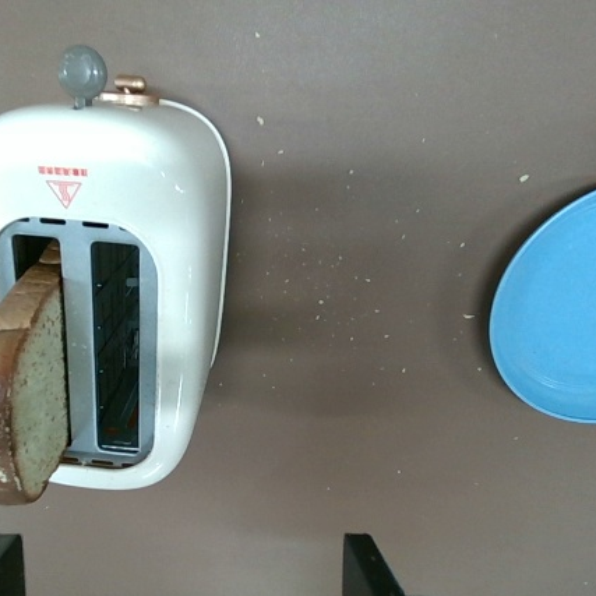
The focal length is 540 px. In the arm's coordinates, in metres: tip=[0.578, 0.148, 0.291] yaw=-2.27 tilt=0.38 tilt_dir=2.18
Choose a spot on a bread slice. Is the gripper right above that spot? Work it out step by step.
Bread slice: at (17, 412)
Going straight down, the gripper lands at: (241, 256)
Error right in the picture ≈ -0.088 m
Error up in the picture ≈ -0.003 m
Picture right, in the arm's axes = (cos(yaw), sin(yaw)) = (cos(-2.27), sin(-2.27)) = (-0.644, -0.765)
Picture up, in the arm's axes = (-sin(yaw), cos(yaw)) = (0.765, -0.644)
Move = error right × picture right + error up × picture up = -0.088 × (-0.644, -0.765) + (-0.003) × (0.765, -0.644) = (0.054, 0.069) m
Target = tip + move = (0.578, 0.148) + (0.054, 0.069) = (0.632, 0.217) m
Distance to move = √(0.054² + 0.069²) = 0.088 m
Lined up (within 0.02 m)? 0.088 ≥ 0.02, so no
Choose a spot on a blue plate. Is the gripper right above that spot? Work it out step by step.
Blue plate: at (575, 313)
Going straight down, the gripper lands at: (241, 256)
Error right in the picture ≈ 0.262 m
Error up in the picture ≈ -0.043 m
Picture right, in the arm's axes = (cos(yaw), sin(yaw)) = (cos(-2.27), sin(-2.27)) = (-0.644, -0.765)
Picture up, in the arm's axes = (-sin(yaw), cos(yaw)) = (0.765, -0.644)
Move = error right × picture right + error up × picture up = 0.262 × (-0.644, -0.765) + (-0.043) × (0.765, -0.644) = (-0.202, -0.173) m
Target = tip + move = (0.578, 0.148) + (-0.202, -0.173) = (0.376, -0.025) m
Distance to move = √((-0.202)² + (-0.173)²) = 0.266 m
Lined up (within 0.02 m)? 0.266 ≥ 0.02, so no
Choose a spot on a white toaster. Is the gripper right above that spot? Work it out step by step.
White toaster: at (117, 175)
Going straight down, the gripper lands at: (241, 256)
Error right in the picture ≈ -0.049 m
Error up in the picture ≈ 0.088 m
Picture right, in the arm's axes = (cos(yaw), sin(yaw)) = (cos(-2.27), sin(-2.27)) = (-0.644, -0.765)
Picture up, in the arm's axes = (-sin(yaw), cos(yaw)) = (0.765, -0.644)
Move = error right × picture right + error up × picture up = -0.049 × (-0.644, -0.765) + 0.088 × (0.765, -0.644) = (0.099, -0.019) m
Target = tip + move = (0.578, 0.148) + (0.099, -0.019) = (0.677, 0.129) m
Distance to move = √(0.099² + (-0.019)²) = 0.101 m
Lined up (within 0.02 m)? 0.101 ≥ 0.02, so no
